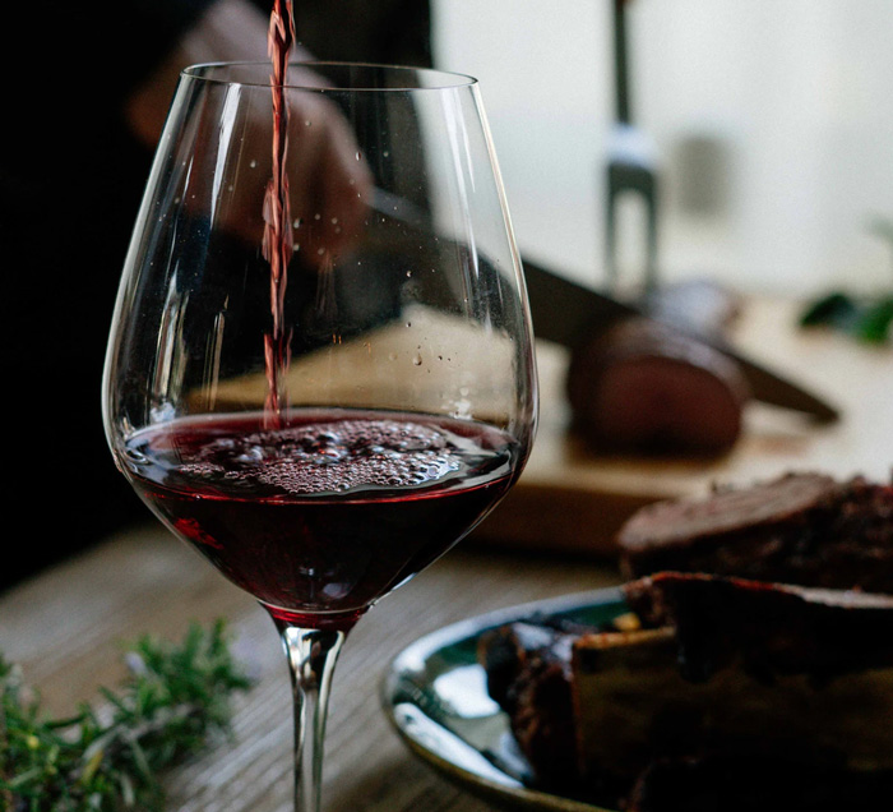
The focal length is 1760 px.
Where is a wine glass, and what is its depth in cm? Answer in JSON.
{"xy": [323, 344], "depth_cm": 42.3}
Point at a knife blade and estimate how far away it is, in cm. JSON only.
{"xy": [600, 312], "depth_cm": 92.2}
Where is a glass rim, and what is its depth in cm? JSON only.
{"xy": [320, 78], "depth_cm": 42.6}
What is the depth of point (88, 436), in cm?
81.5
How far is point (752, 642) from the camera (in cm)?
48.1
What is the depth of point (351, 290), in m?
0.421
